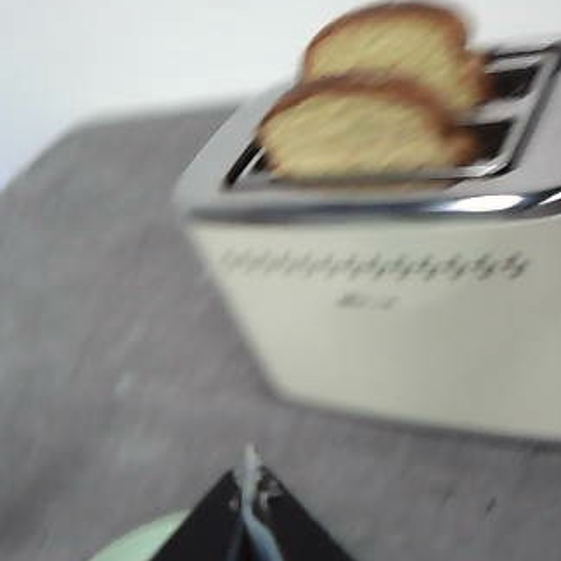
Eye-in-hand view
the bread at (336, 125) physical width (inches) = 1.8
